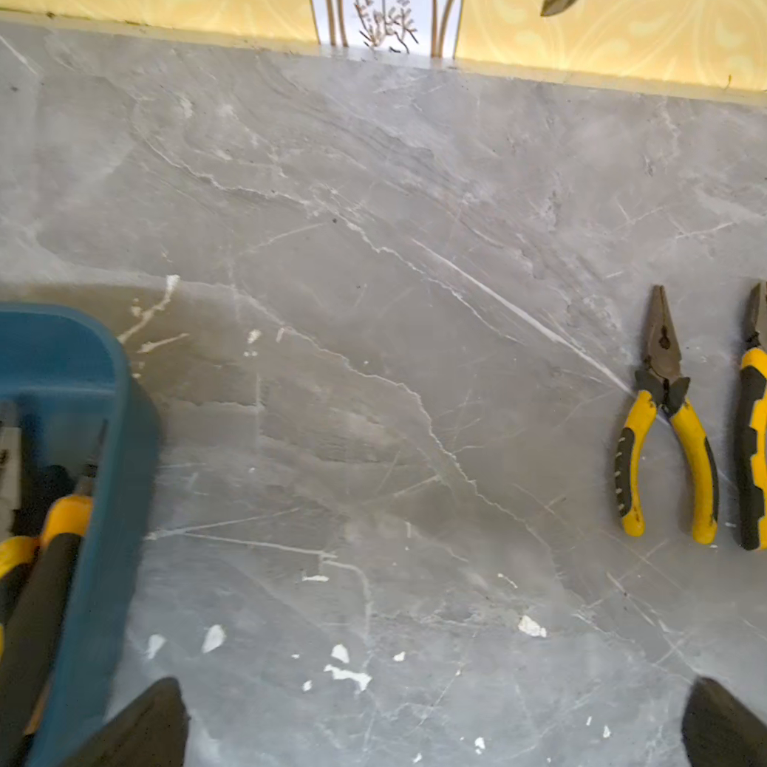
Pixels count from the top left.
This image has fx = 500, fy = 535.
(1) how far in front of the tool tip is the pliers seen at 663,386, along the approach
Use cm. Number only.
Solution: 22.8
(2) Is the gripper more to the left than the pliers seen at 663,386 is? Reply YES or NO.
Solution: YES
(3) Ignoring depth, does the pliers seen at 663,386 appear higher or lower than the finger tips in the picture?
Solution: higher
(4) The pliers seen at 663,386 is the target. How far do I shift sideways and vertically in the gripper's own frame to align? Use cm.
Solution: right by 14.7 / down by 3.3
